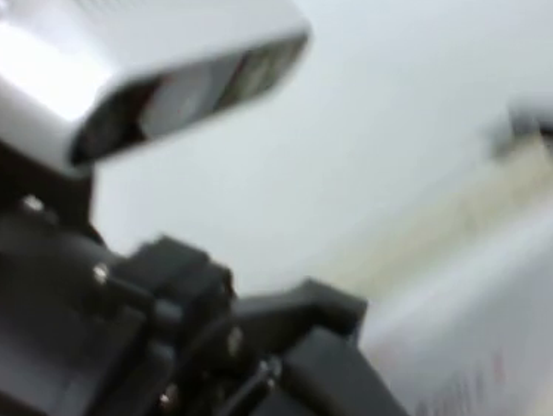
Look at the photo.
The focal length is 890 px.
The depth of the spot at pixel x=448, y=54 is 0.656 m.
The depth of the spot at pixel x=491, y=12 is 0.666 m.
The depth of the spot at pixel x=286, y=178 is 0.611 m.
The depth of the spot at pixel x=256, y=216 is 0.606 m.
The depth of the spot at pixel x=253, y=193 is 0.601 m.
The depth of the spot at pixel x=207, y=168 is 0.581 m.
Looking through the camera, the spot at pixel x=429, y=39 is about 0.644 m away.
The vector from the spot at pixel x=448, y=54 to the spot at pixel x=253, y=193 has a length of 0.183 m.
